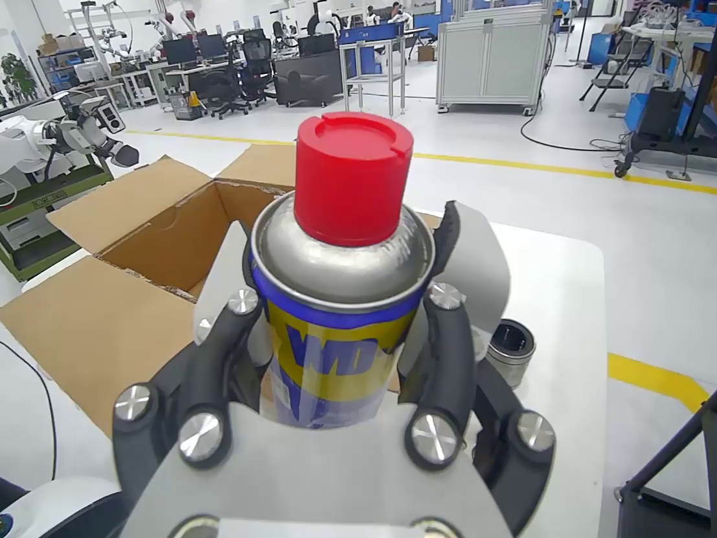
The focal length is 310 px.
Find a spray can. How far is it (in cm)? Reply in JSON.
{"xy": [343, 261], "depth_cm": 8.4}
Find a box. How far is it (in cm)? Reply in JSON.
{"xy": [427, 52], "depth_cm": 523.5}
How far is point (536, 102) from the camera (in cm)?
286.4
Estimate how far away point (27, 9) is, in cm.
450.7
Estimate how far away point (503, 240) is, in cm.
54.3
